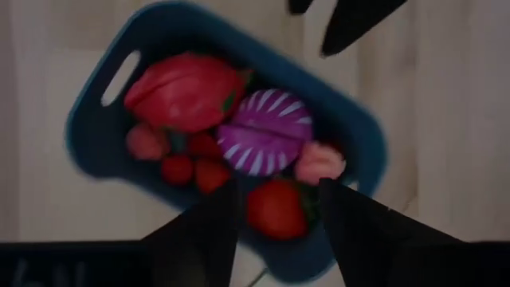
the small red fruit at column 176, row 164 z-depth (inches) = 7
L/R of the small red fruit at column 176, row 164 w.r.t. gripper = left
